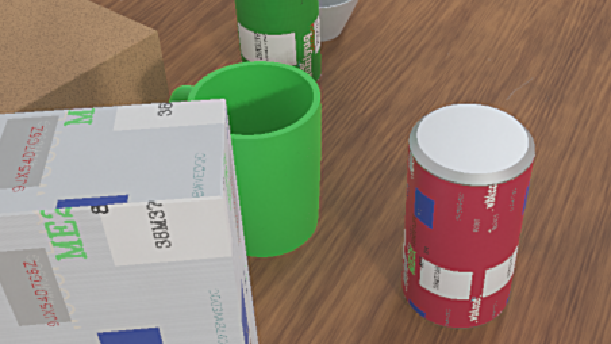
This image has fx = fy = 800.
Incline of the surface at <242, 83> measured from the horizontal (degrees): 89
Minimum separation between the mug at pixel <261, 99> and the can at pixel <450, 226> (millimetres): 65
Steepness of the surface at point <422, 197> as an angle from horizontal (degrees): 90
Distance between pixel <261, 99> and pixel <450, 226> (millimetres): 171
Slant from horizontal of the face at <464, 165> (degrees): 2
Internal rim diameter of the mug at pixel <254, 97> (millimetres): 72
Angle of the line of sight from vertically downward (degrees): 49
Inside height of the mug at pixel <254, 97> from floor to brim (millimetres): 97
